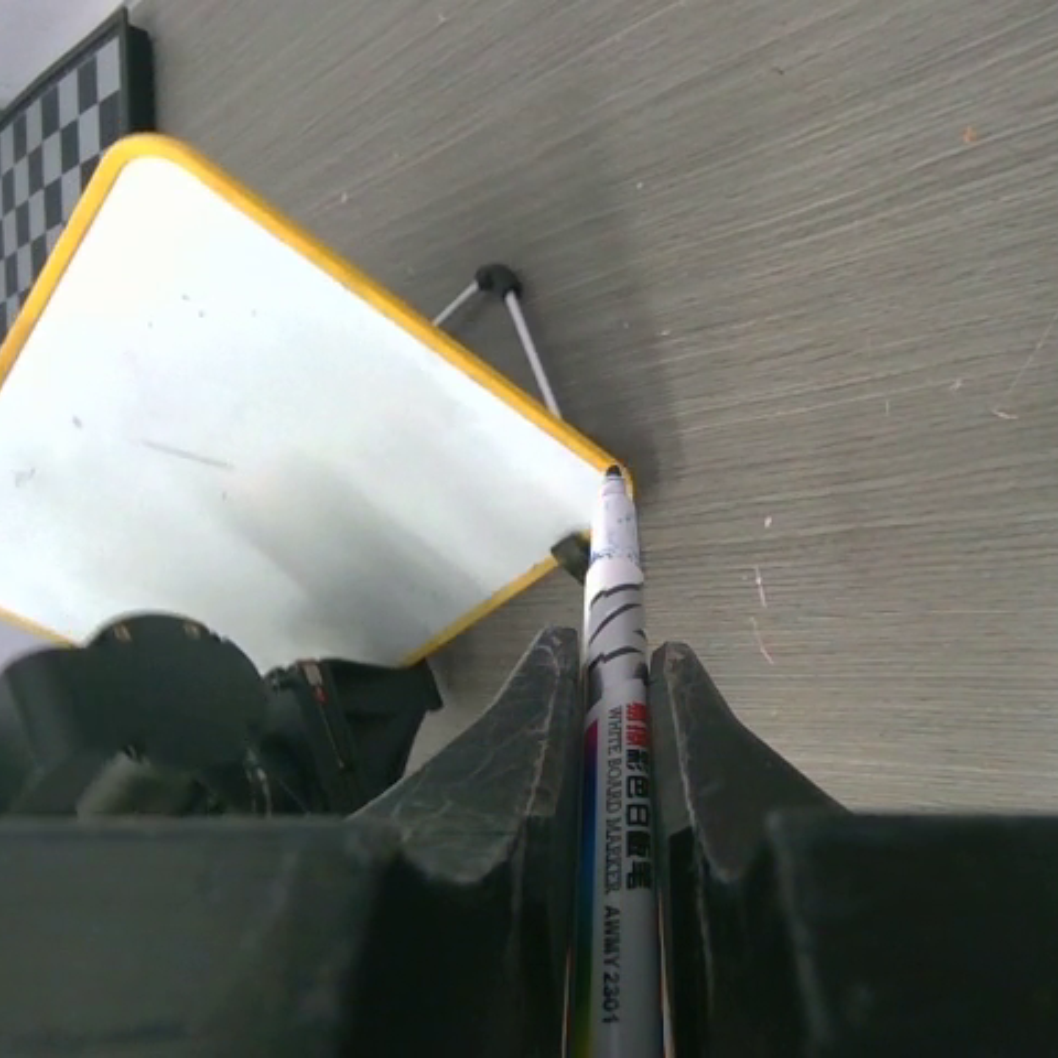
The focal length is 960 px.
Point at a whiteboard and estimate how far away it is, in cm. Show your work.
Location: (243, 457)
Endpoints: (8, 339), (501, 600)
Apparent span = √((501 - 8)² + (600 - 339)²) = 558 px
Real span ≈ 21.0 cm
Depth = focal length · real span / apparent span = 960 · 21.0 / 558 = 36.1 cm
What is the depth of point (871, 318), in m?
0.334
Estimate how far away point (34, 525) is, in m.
0.410
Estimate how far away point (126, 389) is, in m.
0.351
